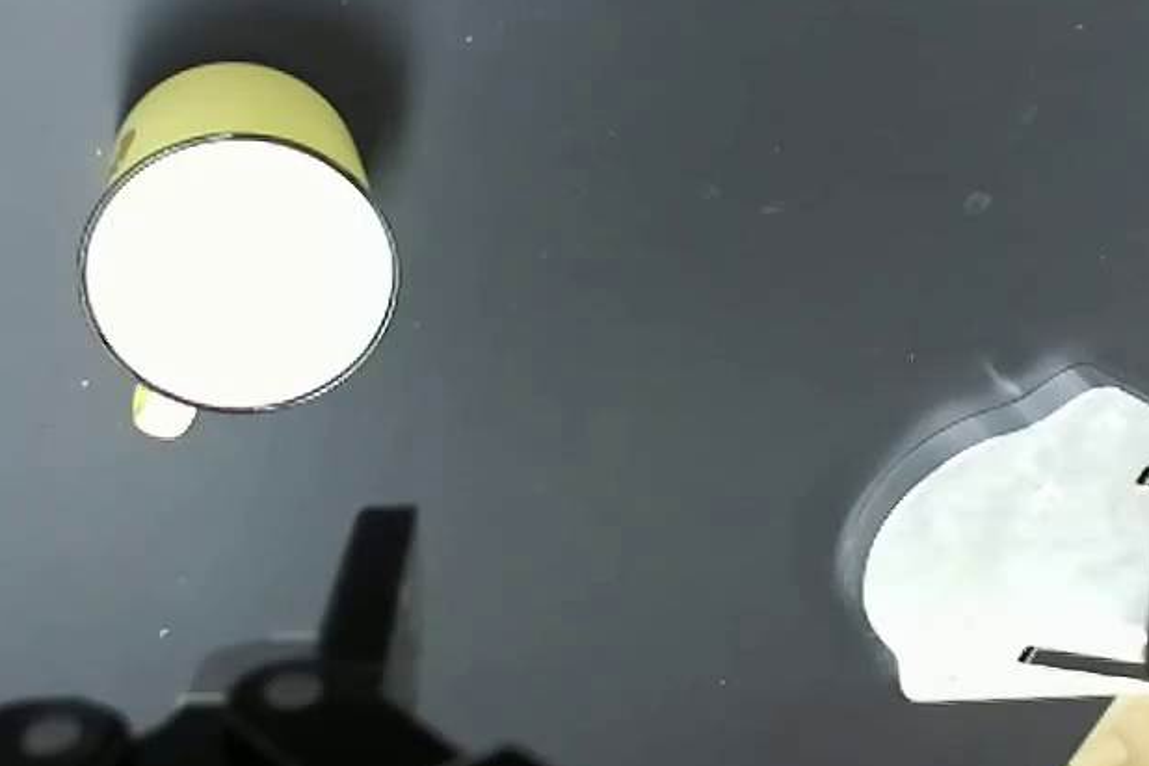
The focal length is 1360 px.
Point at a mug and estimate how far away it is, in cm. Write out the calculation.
Pixel: (244, 105)
Endpoints: (163, 82), (290, 404)
Size in the image = sqrt((290 - 163)^2 + (404 - 82)^2) = 346 px
Real size ≈ 11.3 cm
Distance = focal length * real size / size in the image = 1360 * 11.3 / 346 = 44.4 cm
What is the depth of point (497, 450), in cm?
57.8
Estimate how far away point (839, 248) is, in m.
0.557
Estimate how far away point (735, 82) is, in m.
0.509
